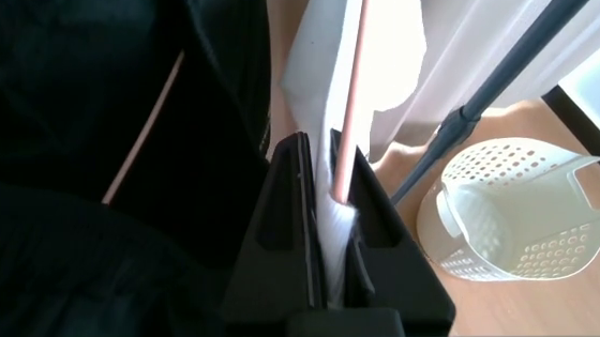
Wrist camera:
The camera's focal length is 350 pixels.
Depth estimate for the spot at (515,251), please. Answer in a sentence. The distance from the camera to the spot at (515,251) is 106.9 cm.
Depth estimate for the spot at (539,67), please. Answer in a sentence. The distance from the camera to the spot at (539,67) is 109.3 cm.
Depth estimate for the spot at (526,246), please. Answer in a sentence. The distance from the camera to the spot at (526,246) is 104.8 cm.
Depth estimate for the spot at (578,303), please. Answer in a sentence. The distance from the camera to the spot at (578,303) is 107.7 cm.
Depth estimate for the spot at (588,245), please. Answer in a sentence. The distance from the camera to the spot at (588,245) is 84.9 cm.
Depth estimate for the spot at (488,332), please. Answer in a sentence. The distance from the camera to the spot at (488,332) is 103.1 cm.
